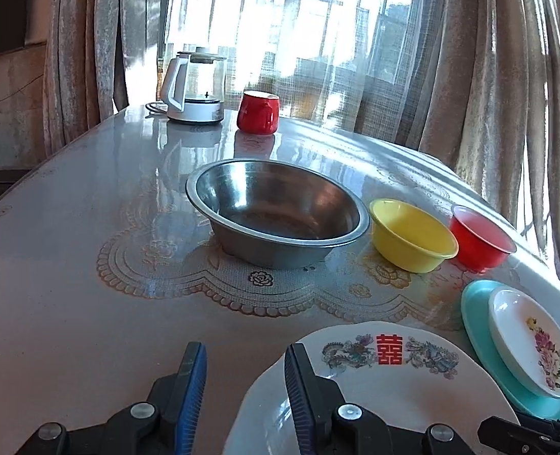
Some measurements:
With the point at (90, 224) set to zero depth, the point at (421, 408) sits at -11 centimetres.
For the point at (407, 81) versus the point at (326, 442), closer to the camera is the point at (326, 442).
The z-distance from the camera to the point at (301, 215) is 36 centimetres.
